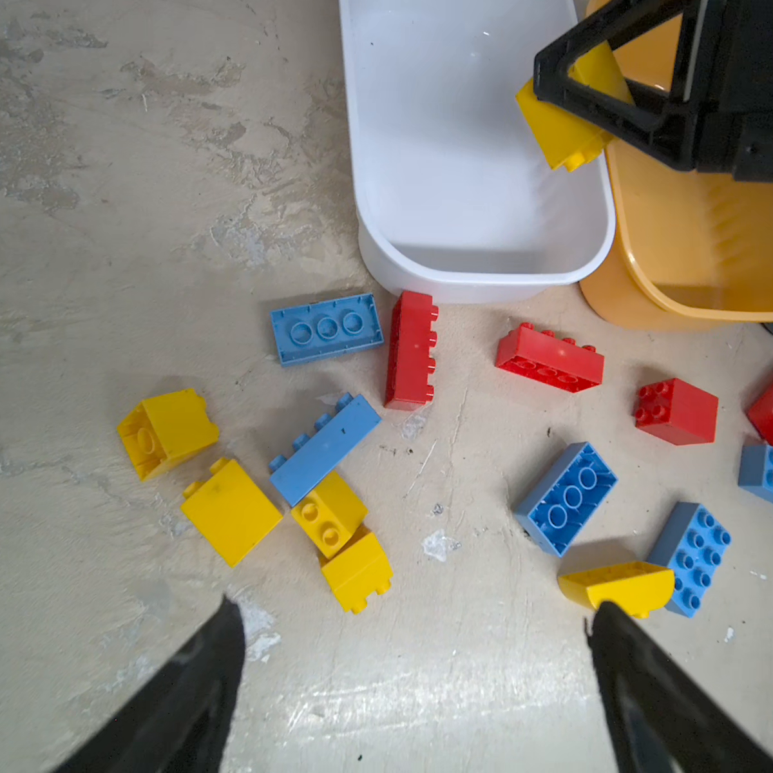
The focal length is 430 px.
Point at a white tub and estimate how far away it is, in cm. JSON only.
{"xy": [478, 227], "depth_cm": 31.5}
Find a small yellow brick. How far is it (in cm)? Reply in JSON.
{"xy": [637, 583], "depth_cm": 26.3}
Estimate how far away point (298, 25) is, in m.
0.314
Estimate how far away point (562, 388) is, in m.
0.307
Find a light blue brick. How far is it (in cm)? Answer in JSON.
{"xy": [572, 487], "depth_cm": 27.3}
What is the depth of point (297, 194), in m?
0.288
